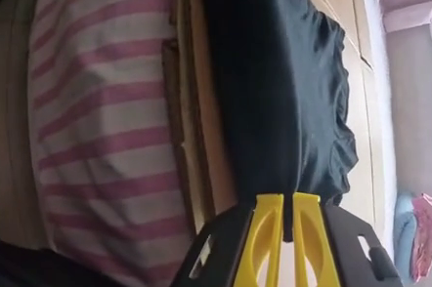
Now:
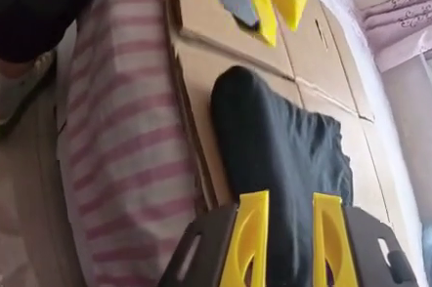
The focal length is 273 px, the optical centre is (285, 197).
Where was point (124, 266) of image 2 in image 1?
[65, 137]
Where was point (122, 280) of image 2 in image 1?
[61, 157]
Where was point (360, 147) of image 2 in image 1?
[356, 87]
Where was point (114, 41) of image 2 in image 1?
out of view
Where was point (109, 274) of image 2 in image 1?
[50, 153]
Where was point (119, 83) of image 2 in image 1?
out of view
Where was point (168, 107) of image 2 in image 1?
out of view
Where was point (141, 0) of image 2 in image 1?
out of view
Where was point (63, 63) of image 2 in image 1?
out of view
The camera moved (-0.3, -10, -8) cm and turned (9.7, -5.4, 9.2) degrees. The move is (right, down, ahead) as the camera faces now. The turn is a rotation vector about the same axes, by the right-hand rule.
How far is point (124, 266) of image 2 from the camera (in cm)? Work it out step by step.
Match in image 1: (65, 137)
Lens distortion: too large to triangulate
Estimated depth ≈ 41.6 cm
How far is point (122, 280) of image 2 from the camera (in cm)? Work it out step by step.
Match in image 1: (61, 157)
Lens distortion: too large to triangulate
Estimated depth ≈ 42.6 cm
